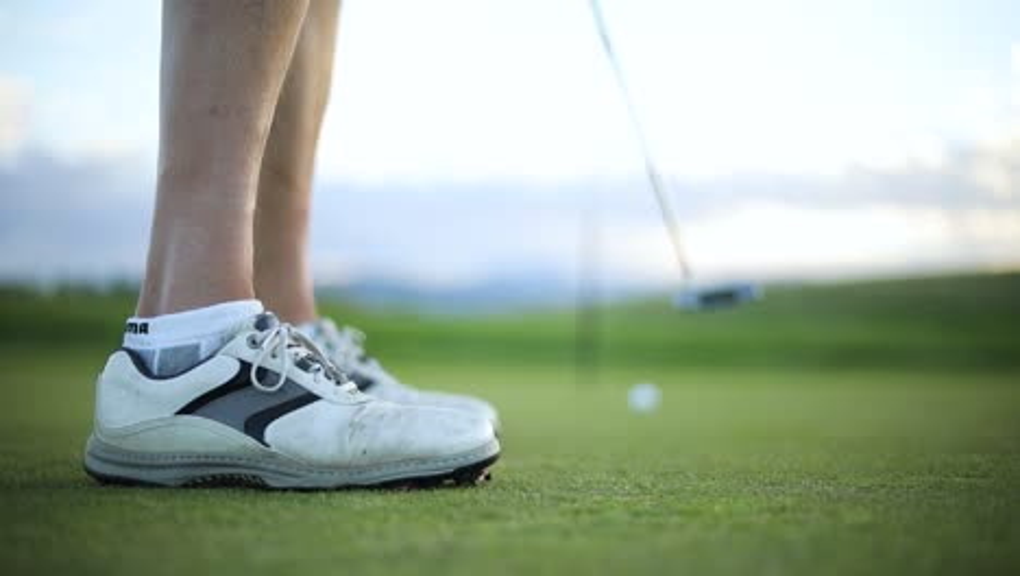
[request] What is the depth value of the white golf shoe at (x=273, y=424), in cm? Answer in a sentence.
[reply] The estimated depth of the white golf shoe at (x=273, y=424) from the camera is 117.2 centimeters.
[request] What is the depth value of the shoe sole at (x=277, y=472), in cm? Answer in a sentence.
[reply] The estimated depth of the shoe sole at (x=277, y=472) from the camera is 116.8 centimeters.
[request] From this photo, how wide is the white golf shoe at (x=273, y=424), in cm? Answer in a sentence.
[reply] The real width of the white golf shoe at (x=273, y=424) is roughly 11.6 centimeters.
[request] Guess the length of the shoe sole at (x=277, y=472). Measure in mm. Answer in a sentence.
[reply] The estimate for the length of the shoe sole at (x=277, y=472) is 290 millimeters.
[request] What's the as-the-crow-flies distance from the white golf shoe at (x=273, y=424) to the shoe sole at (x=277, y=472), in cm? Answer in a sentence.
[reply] Going straight from the white golf shoe at (x=273, y=424) to the shoe sole at (x=277, y=472) covers 3.4 centimeters.
